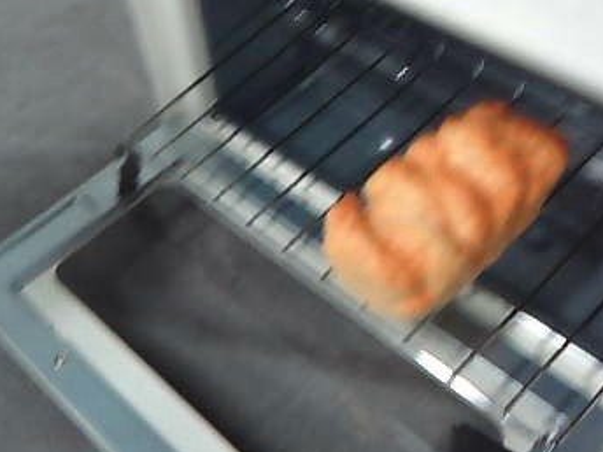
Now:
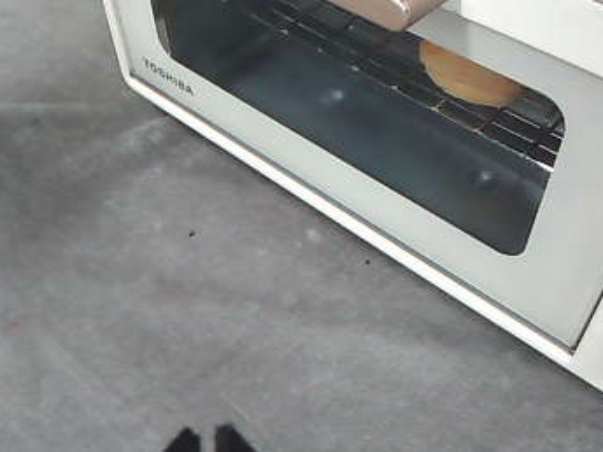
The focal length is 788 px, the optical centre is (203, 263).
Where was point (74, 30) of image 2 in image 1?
[121, 61]
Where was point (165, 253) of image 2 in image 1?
[209, 302]
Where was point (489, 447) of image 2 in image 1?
out of view
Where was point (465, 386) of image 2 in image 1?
out of view
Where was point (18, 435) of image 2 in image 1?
out of view
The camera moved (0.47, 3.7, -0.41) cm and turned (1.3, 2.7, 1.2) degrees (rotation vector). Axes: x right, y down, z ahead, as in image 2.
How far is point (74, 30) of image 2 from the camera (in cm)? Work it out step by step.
Match in image 1: (121, 61)
Lens distortion: small
Corrected for the turn = (121, 61) rotated by (-1.3, -2.7, -1.2) degrees = (80, 81)
Shift in y = 81 − 30 = 51 px
Pixels from centre = 81 − 263 = -182 px
Depth = (focal length × move down − pixels from centre × move ahead) ÷ shift = (788 × 3.7 − (-182) × (-0.41)) ÷ 51 = (2915.6 − 74.62) ÷ 51 = 2840.98 ÷ 51 = 55.7 cm
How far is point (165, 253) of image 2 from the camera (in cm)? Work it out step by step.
Match in image 1: (209, 302)
Lens distortion: small
Corrected for the turn = (209, 302) rotated by (-1.3, -2.7, -1.2) degrees = (173, 320)
Shift in y = 320 − 253 = 67 px
Pixels from centre = 320 − 263 = 57 px
Depth = (focal length × move down − pixels from centre × move ahead) ÷ shift = (788 × 3.7 − 57 × (-0.41)) ÷ 67 = (2915.6 − (-23.37)) ÷ 67 = 2938.97 ÷ 67 = 43.9 cm
